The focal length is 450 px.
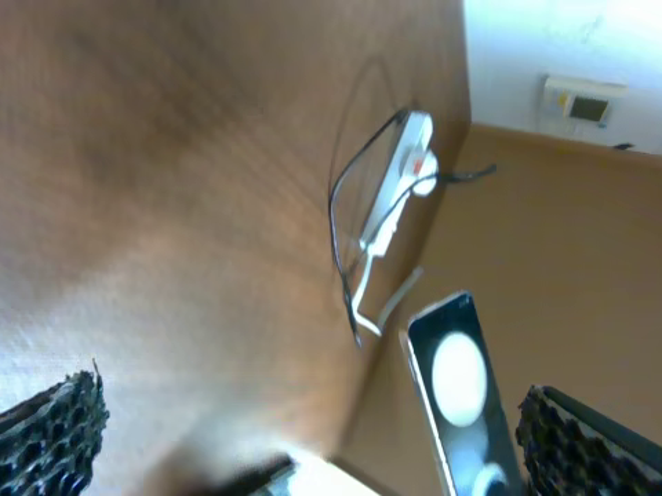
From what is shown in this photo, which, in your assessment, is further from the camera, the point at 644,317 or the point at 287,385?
the point at 644,317

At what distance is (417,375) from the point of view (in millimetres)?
265

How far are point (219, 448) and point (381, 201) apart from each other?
36.6cm

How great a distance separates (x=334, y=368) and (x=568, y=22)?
618 millimetres

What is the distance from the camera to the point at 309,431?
2.277ft

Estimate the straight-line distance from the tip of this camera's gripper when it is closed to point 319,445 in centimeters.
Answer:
74.0

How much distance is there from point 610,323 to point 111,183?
0.90 meters

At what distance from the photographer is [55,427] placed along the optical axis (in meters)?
0.08

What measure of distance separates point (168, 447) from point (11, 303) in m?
0.21

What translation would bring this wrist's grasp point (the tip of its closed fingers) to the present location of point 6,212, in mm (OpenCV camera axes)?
(-143, -50, 101)

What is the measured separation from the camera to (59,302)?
235 millimetres

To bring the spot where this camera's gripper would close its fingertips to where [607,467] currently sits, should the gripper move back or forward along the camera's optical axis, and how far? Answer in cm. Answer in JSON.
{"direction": "back", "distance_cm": 2.0}

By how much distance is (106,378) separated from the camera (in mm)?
283

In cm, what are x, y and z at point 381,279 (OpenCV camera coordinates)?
(8.5, 5.3, 77.2)

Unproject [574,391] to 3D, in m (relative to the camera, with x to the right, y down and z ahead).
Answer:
(0.454, 0.269, 0.841)

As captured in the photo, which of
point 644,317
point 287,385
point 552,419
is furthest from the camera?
point 644,317

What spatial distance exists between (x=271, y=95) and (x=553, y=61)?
605 millimetres

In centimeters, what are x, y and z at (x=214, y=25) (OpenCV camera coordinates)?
(-7.1, -13.5, 26.9)

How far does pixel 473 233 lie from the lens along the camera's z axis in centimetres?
97.4

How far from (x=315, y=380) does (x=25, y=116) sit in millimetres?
528

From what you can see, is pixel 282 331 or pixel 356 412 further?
pixel 356 412

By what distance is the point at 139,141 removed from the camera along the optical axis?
0.814 feet

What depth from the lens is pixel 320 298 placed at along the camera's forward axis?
55.8 centimetres

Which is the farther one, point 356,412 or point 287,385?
point 356,412

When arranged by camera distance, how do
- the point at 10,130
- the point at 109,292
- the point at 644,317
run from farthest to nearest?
the point at 644,317 → the point at 109,292 → the point at 10,130

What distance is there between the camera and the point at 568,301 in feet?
2.89

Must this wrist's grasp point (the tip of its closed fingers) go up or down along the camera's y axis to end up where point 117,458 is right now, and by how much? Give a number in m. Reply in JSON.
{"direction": "down", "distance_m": 0.118}
